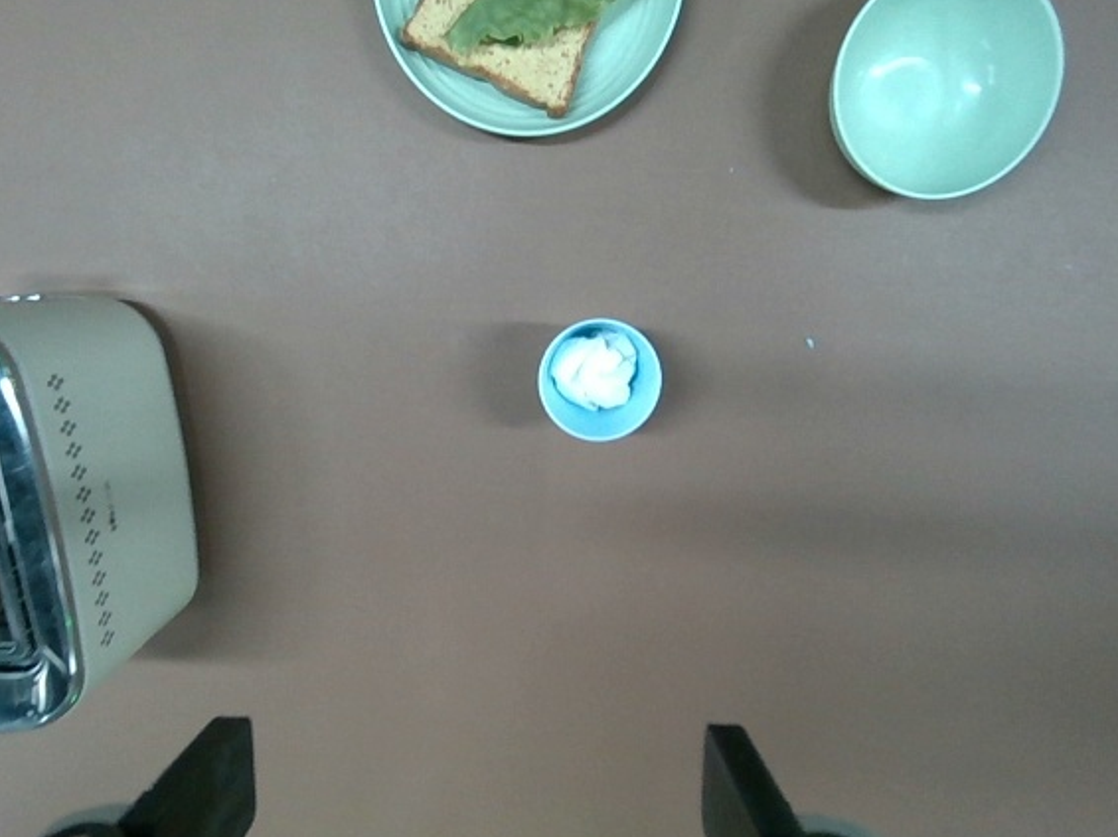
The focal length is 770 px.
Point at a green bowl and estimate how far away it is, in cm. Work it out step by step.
Position in the image: (945, 91)
Edges: (830, 96), (1057, 96)
Apparent size = 1057 − 830 = 227 px
True size ≈ 13.4 cm
Distance = focal length × true size ÷ apparent size = 770 × 13.4 ÷ 227 = 45.5 cm
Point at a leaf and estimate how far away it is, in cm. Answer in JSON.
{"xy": [514, 28], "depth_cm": 47.2}
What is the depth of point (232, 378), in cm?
57.2
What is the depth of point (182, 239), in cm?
54.8
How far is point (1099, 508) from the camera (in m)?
0.574
